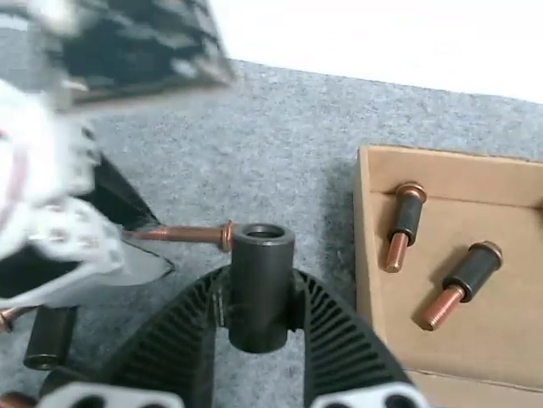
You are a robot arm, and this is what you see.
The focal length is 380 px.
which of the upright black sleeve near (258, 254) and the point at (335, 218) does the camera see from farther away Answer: It's the point at (335, 218).
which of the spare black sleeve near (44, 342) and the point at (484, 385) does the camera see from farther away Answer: It's the spare black sleeve near (44, 342).
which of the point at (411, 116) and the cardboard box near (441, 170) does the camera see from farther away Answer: It's the point at (411, 116).
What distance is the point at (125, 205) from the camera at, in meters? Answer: 0.194 m from the camera.
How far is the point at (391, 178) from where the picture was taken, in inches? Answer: Somewhere near 10.9 in.
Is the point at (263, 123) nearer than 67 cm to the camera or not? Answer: Yes
